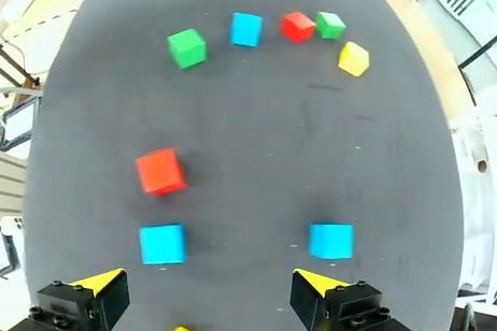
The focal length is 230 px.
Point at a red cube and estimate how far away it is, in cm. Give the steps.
Location: (159, 171)
Endpoints: (140, 178), (181, 166)
Apparent size = √((181 - 140)² + (178 - 166)²) = 43 px
Actual size ≈ 3.5 cm
Depth = focal length × actual size / apparent size = 230 × 3.5 / 43 = 18.7 cm
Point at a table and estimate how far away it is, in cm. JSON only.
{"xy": [243, 126], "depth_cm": 21.6}
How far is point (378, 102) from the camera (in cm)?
22.6
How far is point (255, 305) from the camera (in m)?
0.19
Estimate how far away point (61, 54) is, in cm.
22.8
